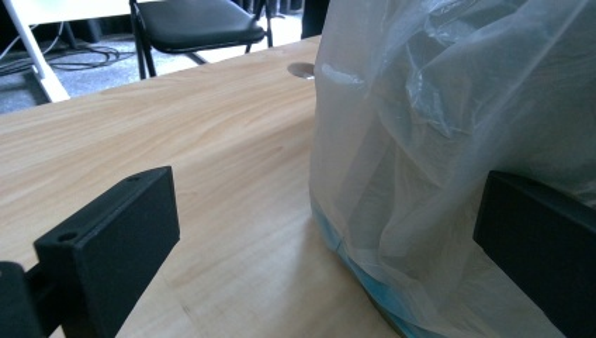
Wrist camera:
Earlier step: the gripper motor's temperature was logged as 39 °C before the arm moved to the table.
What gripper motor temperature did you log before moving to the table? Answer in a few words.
39 °C
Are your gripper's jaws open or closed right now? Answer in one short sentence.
My gripper's jaws are open.
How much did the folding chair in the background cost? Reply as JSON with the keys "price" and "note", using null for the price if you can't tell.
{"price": null, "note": "I can't tell the chair's price from the photo."}
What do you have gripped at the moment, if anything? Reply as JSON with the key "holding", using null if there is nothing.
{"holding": null}
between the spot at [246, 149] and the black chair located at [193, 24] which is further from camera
The black chair located at [193, 24].
